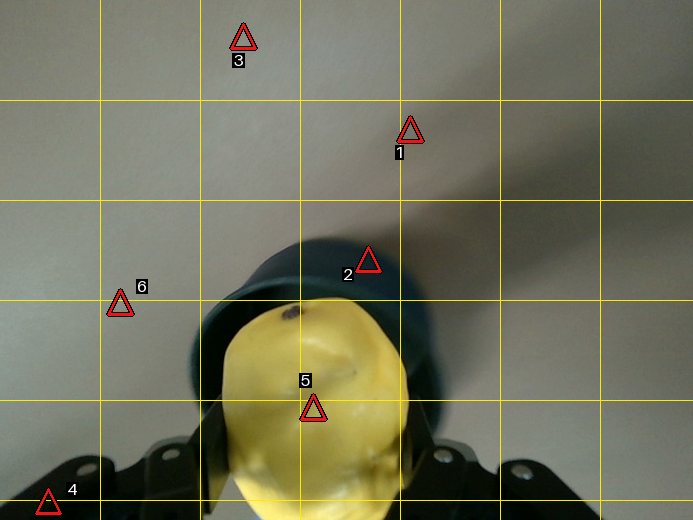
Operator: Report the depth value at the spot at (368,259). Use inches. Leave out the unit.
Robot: 11.8
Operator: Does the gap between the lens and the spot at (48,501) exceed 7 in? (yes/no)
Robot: no
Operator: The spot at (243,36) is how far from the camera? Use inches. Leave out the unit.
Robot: 10.8
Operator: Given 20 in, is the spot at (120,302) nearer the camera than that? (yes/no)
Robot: yes
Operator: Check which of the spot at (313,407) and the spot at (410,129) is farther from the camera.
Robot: spot at (410,129)
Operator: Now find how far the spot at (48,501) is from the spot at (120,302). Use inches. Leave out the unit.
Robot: 12.3
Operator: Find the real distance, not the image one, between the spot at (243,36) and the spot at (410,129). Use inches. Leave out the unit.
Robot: 5.0
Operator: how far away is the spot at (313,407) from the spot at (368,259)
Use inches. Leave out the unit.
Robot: 7.1
